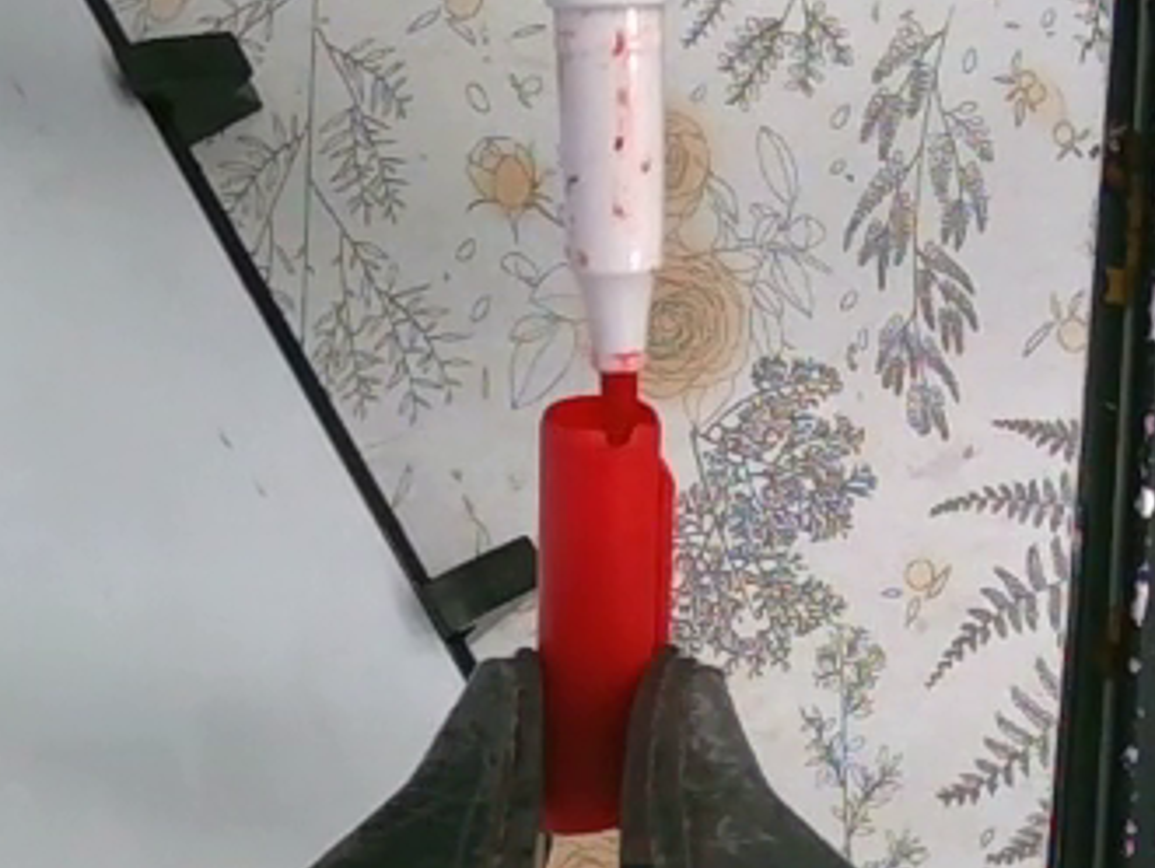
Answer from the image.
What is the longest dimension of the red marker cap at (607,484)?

1.5 in

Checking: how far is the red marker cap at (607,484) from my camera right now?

5.3 in

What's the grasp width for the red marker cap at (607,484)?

0.5 in

